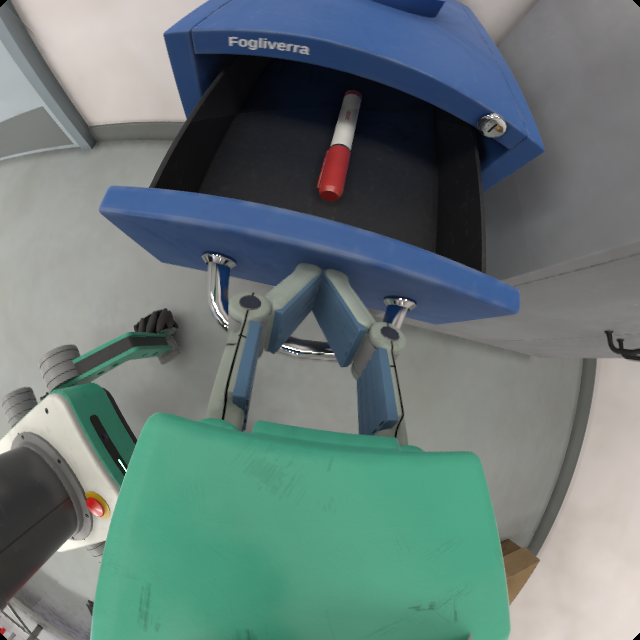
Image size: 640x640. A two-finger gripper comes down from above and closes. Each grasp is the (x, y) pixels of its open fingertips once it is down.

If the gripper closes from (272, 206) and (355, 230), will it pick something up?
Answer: No

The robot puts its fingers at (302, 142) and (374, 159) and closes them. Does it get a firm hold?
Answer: Yes

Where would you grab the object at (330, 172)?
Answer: [[320, 134], [362, 146]]

